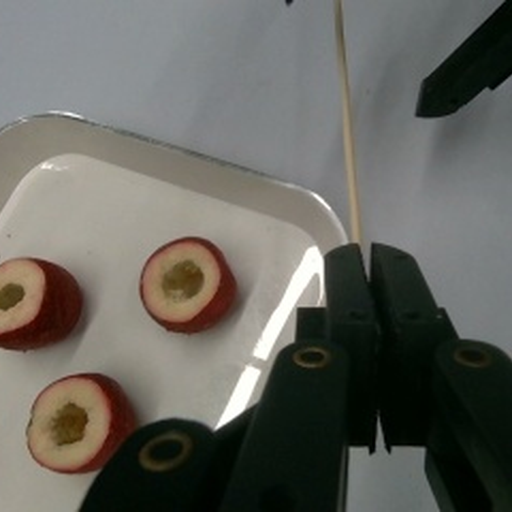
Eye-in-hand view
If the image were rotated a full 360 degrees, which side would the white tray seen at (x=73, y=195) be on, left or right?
left

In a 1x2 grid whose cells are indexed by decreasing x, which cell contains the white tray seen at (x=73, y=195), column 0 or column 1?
column 1

